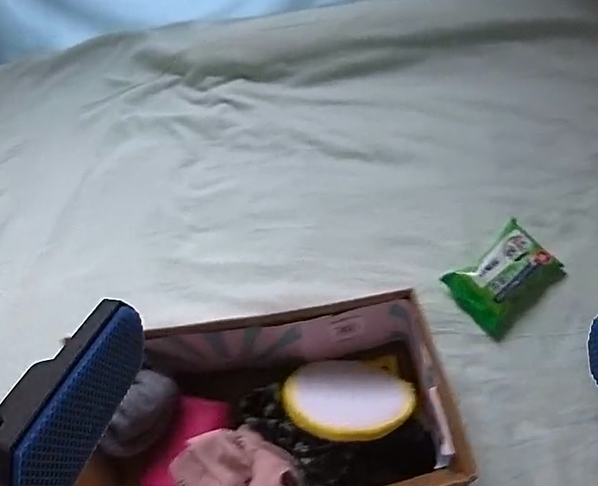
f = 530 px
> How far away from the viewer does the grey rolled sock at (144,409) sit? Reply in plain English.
Judging by eye, the grey rolled sock at (144,409) is 40.8 cm from the camera.
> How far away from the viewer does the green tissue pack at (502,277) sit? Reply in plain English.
Judging by eye, the green tissue pack at (502,277) is 47.9 cm from the camera.
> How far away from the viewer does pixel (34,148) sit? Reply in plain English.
Judging by eye, pixel (34,148) is 70.5 cm from the camera.
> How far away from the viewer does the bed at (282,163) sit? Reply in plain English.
Judging by eye, the bed at (282,163) is 63.0 cm from the camera.
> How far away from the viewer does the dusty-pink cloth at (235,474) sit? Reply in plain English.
Judging by eye, the dusty-pink cloth at (235,474) is 40.2 cm from the camera.
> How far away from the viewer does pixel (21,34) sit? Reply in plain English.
Judging by eye, pixel (21,34) is 100.6 cm from the camera.
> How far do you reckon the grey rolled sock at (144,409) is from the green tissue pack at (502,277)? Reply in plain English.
The direct distance between the grey rolled sock at (144,409) and the green tissue pack at (502,277) works out to 34.2 cm.
